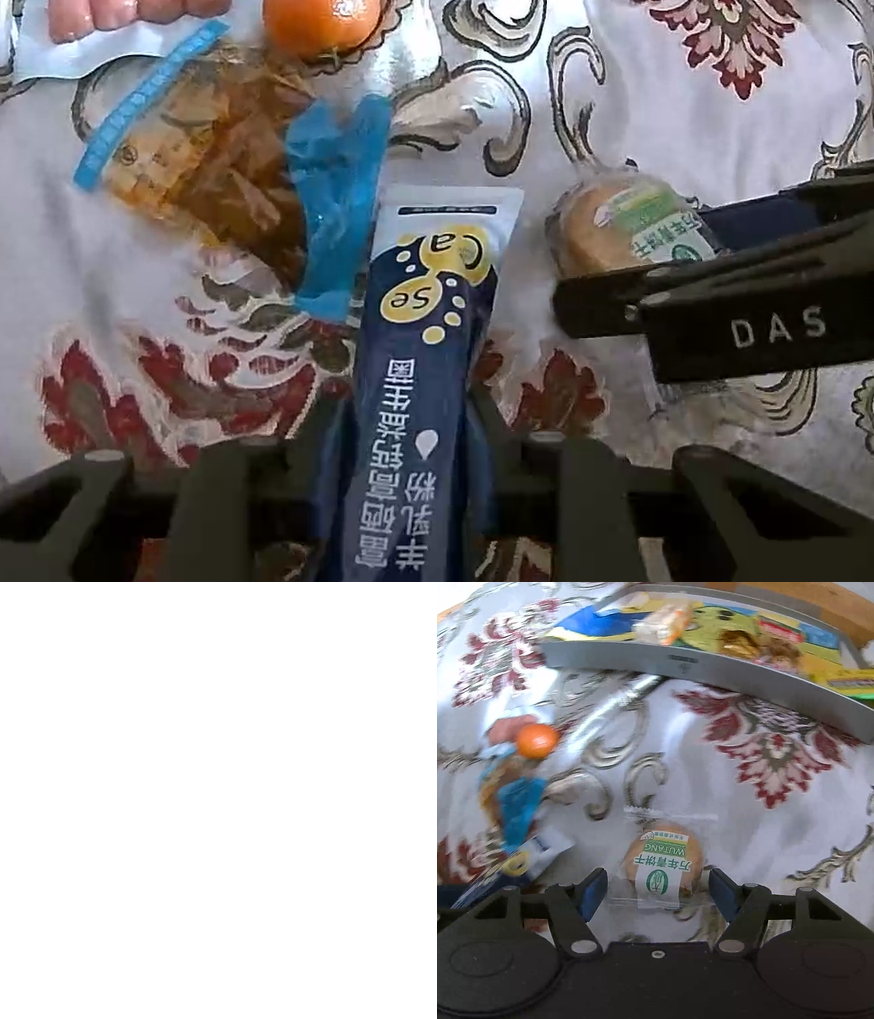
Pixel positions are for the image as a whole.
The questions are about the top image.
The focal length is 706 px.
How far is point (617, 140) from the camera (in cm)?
27.0
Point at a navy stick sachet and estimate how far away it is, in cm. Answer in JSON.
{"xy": [419, 387], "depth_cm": 14.6}
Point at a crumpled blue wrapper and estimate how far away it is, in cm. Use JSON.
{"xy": [334, 187], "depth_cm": 20.3}
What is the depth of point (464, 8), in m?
0.243
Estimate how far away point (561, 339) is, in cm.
20.8
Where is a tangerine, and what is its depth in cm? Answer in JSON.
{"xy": [321, 7], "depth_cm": 20.8}
